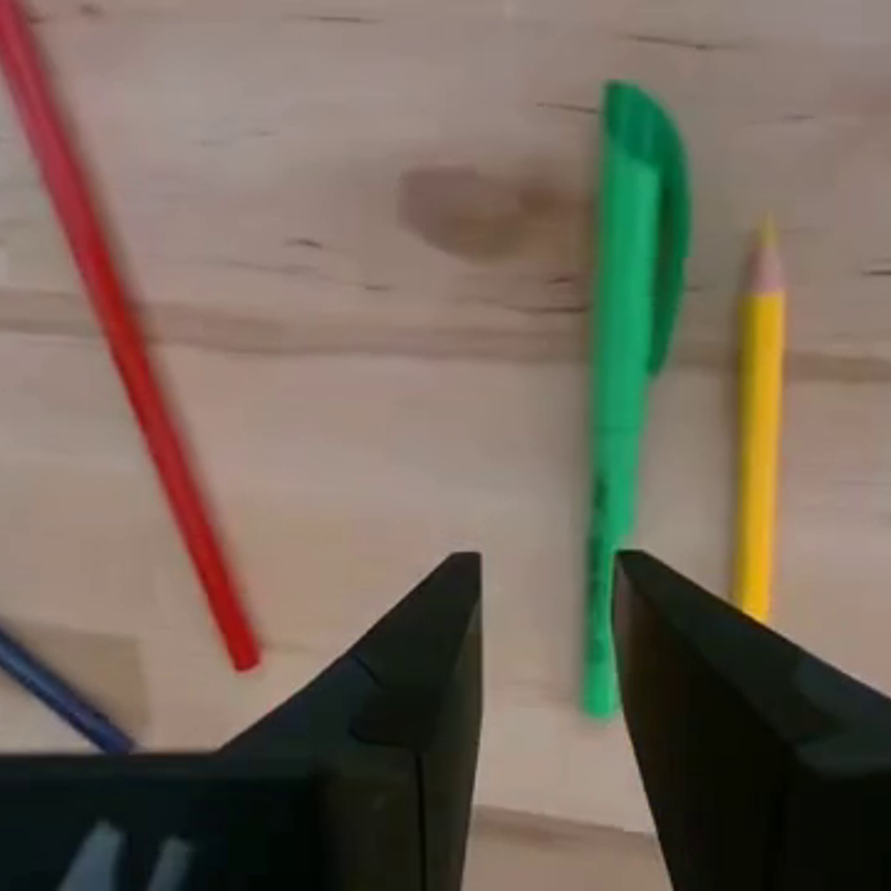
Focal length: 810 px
**Question:** Which border of the image, right or left, is nearer to the yellow pencil @ 766,300?
**Answer:** right

**Question:** If one arm comes in from the left edge of the photo and another from the right, which arm is nearer to the yellow pencil @ 766,300, left or right?
**Answer:** right

